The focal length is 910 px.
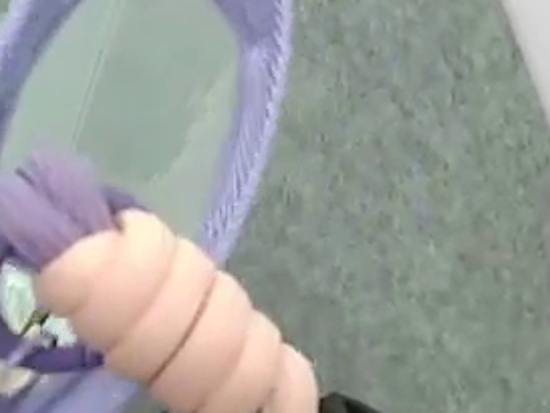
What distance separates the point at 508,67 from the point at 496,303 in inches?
4.96

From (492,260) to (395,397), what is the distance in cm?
9.2

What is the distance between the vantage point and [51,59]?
1.148ft

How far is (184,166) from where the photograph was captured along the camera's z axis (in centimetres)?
36.8

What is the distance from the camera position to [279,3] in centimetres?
15.2

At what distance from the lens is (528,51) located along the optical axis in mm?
479

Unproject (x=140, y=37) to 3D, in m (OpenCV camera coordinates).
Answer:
(-0.053, -0.066, 0.370)

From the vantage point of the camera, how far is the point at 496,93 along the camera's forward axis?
0.466m

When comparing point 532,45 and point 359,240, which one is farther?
point 532,45

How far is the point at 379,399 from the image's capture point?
39.5 centimetres

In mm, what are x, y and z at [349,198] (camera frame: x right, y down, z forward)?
(33, -4, 407)

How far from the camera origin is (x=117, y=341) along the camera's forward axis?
96mm

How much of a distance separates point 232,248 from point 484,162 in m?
0.152

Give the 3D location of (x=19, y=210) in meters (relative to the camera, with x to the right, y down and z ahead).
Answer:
(-0.026, 0.001, 0.095)

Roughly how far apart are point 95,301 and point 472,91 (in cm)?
38.8

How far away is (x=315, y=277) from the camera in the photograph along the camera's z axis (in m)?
0.389

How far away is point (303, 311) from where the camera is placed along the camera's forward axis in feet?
1.257

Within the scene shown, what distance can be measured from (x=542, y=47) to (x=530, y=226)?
0.308 ft

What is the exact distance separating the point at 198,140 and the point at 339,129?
2.79 inches
